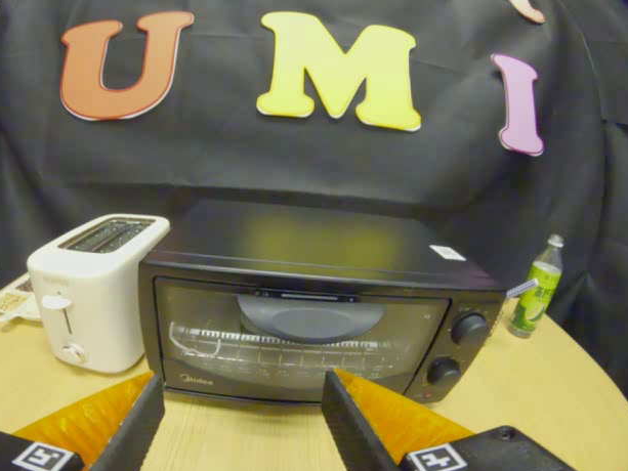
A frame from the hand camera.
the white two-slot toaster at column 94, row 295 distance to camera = 26.2 cm
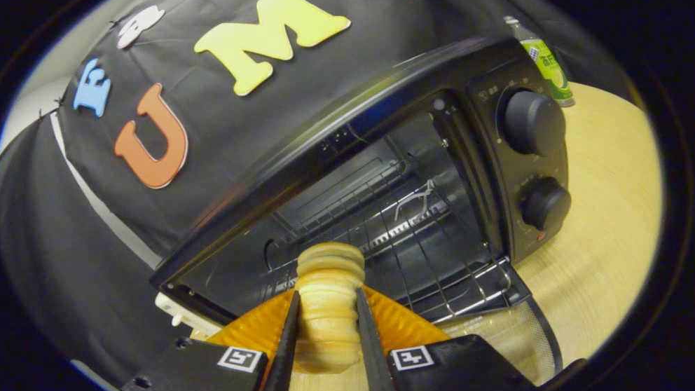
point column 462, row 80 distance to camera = 7.0 cm
